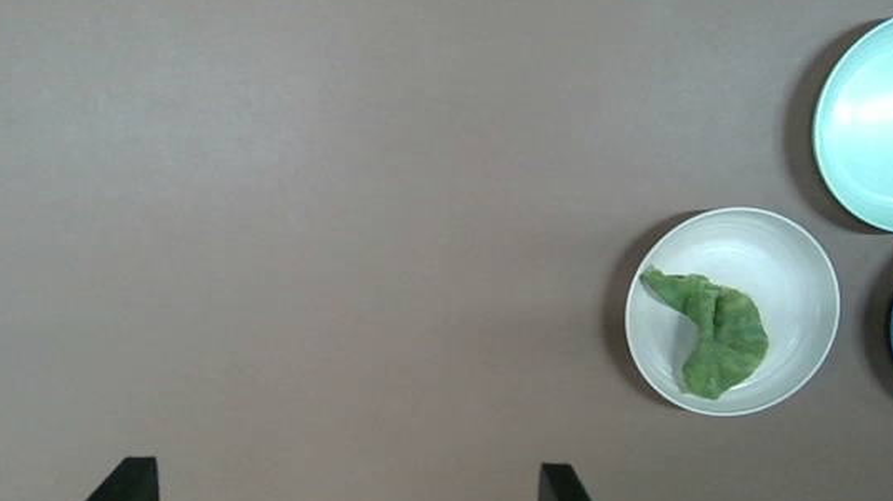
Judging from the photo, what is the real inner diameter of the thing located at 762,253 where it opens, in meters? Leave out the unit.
0.18
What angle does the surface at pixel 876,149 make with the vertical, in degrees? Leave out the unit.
87
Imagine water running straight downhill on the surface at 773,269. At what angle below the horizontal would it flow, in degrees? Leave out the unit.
11
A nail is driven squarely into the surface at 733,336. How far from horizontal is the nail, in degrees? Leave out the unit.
78
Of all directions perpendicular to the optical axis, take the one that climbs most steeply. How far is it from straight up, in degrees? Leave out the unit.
82
